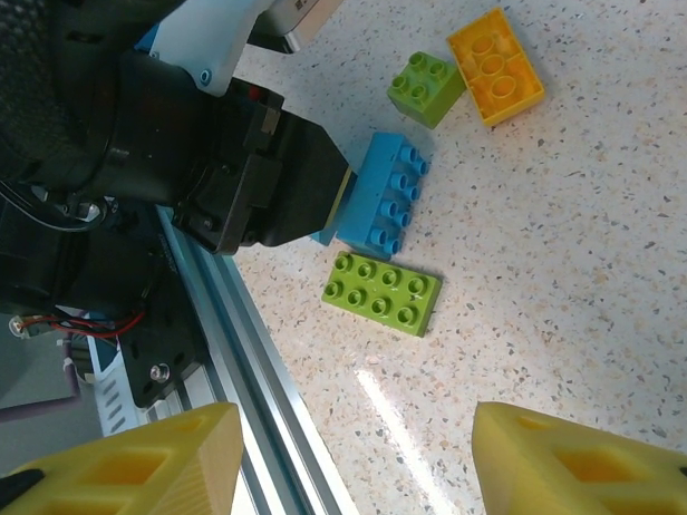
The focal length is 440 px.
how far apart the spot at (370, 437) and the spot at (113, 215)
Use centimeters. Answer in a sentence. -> The estimated distance from the spot at (113, 215) to the spot at (370, 437) is 31 cm.
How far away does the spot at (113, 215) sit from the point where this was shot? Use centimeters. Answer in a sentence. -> The spot at (113, 215) lies at roughly 40 cm from the camera.
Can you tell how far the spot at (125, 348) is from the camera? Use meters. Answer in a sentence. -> In this image, the depth of the spot at (125, 348) is roughly 0.34 m.
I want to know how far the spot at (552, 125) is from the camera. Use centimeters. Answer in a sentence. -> From where the picture was taken, the spot at (552, 125) is about 22 cm away.
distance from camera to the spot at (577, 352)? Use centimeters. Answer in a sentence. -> Along the camera's viewing axis, the spot at (577, 352) is 19 cm out.
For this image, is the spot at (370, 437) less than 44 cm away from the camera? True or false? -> True.
